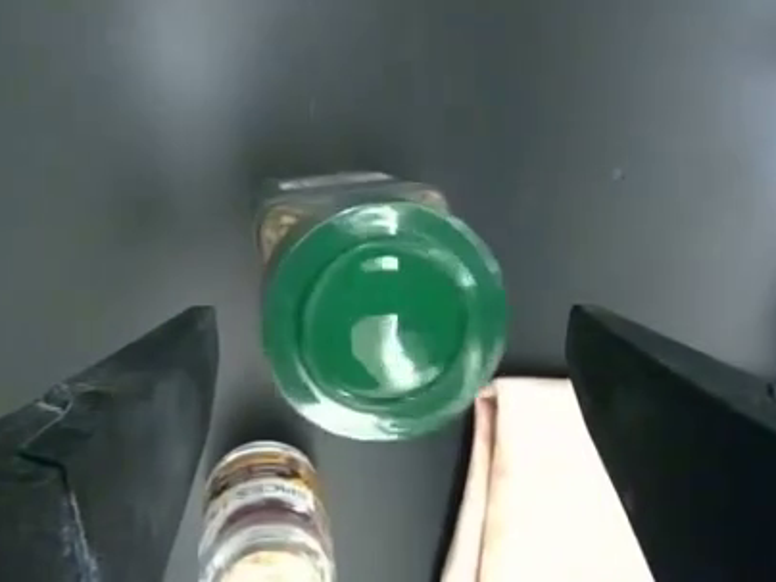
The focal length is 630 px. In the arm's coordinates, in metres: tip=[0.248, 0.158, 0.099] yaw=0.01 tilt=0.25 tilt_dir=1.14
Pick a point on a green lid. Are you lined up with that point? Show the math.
Green lid: at (381, 315)
Where the gripper would land: (403, 333)
Gap right in the picture ≈ -0.004 m
Gap up in the picture ≈ 0.003 m
Picture right, in the arm's axes = (cos(yaw), sin(yaw)) = (cos(0.01), sin(0.01)) = (1.000, 0.010)
Picture up, in the arm's axes = (-sin(yaw), cos(yaw)) = (-0.010, 1.000)
Move = gap right · picture right + gap up · picture up = -0.004 · (1.000, 0.010) + 0.003 · (-0.010, 1.000) = (-0.004, 0.003) m
Target = tip + move = (0.248, 0.158) + (-0.004, 0.003) = (0.244, 0.161) m
Distance to move = √((-0.004)² + 0.003²) = 0.005 m
Lined up (within 0.02 m)? 0.005 < 0.02, so yes
